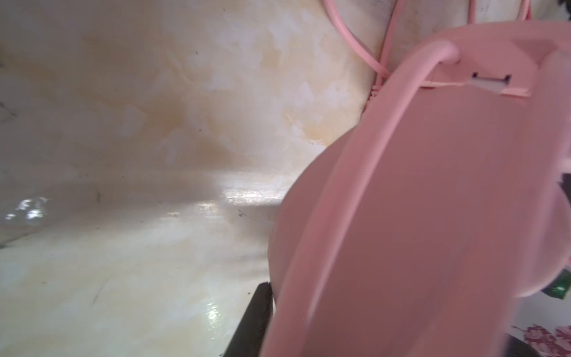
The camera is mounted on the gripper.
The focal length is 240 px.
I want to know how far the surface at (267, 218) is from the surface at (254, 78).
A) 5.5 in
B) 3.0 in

B

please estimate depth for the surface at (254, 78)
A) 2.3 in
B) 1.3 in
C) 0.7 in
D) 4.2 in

D

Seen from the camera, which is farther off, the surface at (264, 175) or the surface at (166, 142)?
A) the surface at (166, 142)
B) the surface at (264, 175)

B

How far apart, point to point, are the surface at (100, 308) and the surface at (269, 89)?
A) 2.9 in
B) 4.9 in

B

